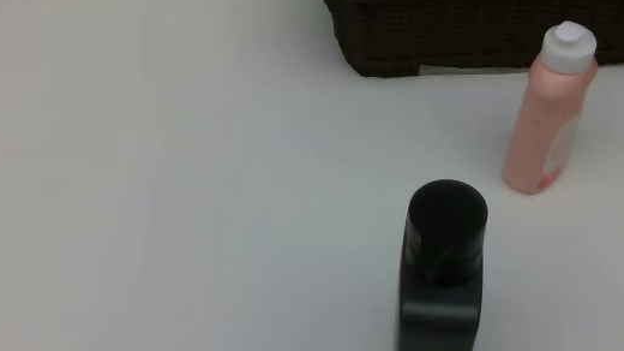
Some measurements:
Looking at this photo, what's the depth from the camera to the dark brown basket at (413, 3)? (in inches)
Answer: 18 in
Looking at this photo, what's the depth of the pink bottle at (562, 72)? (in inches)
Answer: 15 in
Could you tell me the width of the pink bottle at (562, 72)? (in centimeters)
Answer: 3 cm
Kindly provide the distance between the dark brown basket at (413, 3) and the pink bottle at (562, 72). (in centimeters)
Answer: 13 cm
